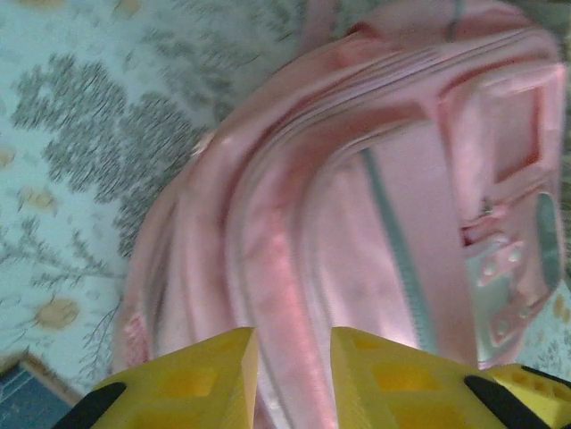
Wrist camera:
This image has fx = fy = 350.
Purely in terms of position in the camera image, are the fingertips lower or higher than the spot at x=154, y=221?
In the camera image, the fingertips appear lower than the spot at x=154, y=221.

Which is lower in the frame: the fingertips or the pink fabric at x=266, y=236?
In the frame, the fingertips appear lower than the pink fabric at x=266, y=236.

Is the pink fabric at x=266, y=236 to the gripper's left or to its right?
Hmm, left.

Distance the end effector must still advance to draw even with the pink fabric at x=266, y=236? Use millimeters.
Roughly 77 mm ahead of the tips.

